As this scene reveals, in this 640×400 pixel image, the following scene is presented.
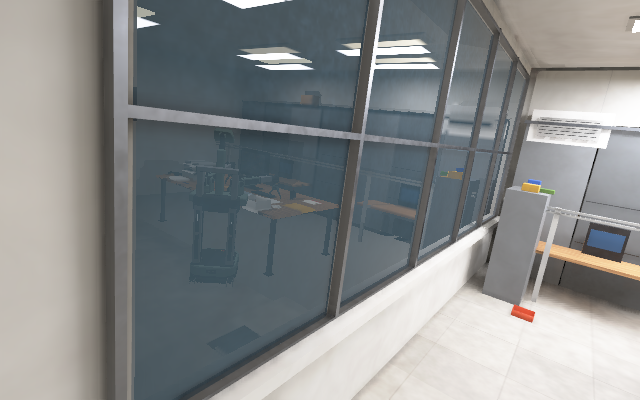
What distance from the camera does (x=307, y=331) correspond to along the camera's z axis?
1644 millimetres

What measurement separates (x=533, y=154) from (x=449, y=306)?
260.1 cm

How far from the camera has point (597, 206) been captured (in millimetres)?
4432

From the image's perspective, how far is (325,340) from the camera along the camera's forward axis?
5.301ft

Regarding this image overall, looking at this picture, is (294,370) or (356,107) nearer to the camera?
(294,370)

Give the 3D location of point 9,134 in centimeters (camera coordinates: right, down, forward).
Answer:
(-62.9, -13.3, 68.1)

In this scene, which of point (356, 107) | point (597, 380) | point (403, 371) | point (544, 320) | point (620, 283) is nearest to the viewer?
point (356, 107)

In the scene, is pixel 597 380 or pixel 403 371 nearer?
pixel 403 371

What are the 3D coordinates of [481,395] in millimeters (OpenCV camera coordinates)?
(1236, 1497, 2575)

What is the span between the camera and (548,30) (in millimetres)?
3458

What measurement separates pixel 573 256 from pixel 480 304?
53.76 inches

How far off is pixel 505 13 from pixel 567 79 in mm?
2353

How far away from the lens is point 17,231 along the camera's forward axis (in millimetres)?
725

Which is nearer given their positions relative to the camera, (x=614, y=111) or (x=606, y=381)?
(x=606, y=381)

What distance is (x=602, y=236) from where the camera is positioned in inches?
168.39

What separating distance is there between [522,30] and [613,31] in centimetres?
78.7

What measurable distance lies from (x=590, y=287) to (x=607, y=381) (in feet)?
6.687

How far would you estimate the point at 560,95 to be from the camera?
4.808m

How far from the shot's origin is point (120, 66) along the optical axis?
75.6cm

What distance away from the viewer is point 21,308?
2.495ft

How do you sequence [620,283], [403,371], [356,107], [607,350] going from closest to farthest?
[356,107], [403,371], [607,350], [620,283]

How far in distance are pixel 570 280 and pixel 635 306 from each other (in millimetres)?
706

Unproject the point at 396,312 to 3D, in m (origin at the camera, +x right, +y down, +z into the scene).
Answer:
(0.620, 0.912, 2.727)
